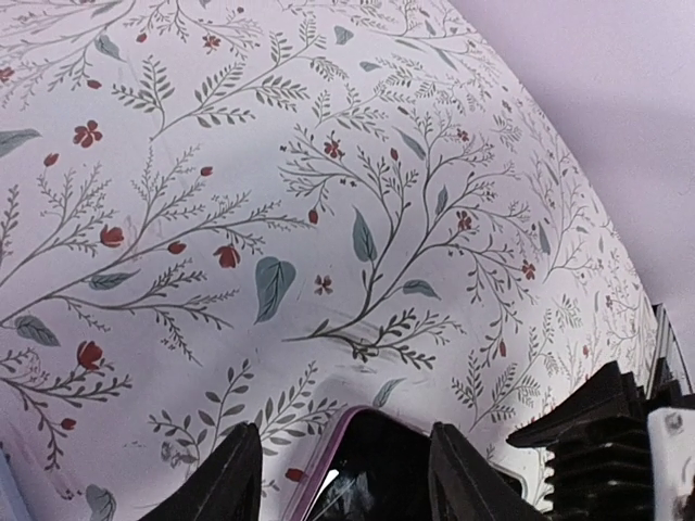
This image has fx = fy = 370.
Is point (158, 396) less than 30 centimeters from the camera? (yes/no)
yes
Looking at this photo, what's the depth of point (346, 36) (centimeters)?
I'd say 27.5 centimeters.
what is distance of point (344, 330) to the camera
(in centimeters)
18.1 centimeters or so.
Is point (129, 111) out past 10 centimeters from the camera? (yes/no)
yes
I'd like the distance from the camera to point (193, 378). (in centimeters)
Somewhere near 14.0 centimeters.
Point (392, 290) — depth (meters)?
Somewhere near 0.203 meters.
